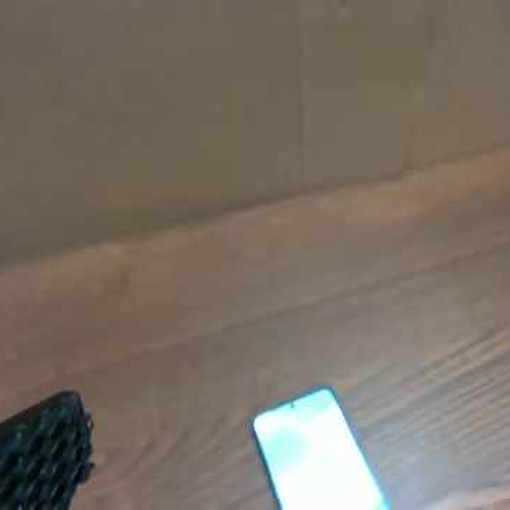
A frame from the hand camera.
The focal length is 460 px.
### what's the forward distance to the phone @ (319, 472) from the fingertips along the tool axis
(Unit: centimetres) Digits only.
17.6

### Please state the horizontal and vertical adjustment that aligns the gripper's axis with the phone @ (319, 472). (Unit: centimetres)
right: 0.5 / down: 23.6

